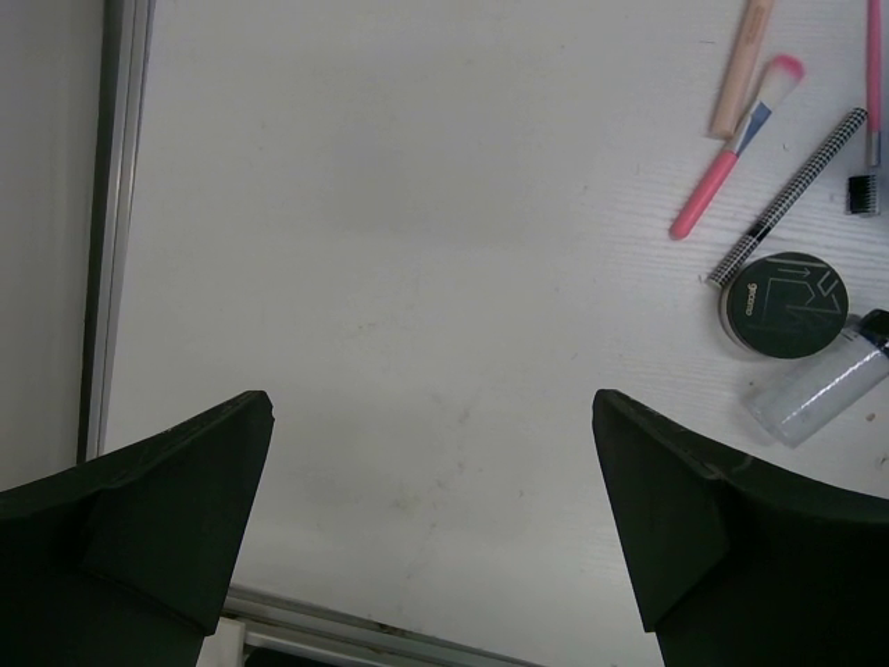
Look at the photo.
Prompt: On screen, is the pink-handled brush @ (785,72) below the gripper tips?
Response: no

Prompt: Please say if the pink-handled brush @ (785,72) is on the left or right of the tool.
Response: right

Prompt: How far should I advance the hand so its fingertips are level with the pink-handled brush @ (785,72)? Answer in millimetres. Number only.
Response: 252

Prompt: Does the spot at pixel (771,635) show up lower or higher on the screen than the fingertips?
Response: lower

